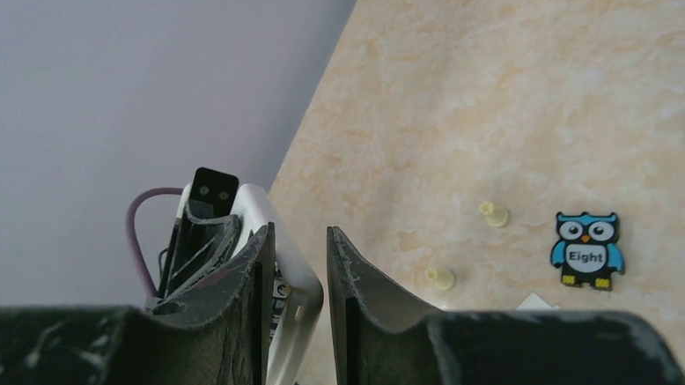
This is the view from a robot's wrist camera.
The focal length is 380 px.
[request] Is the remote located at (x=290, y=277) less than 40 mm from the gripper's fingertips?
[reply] Yep
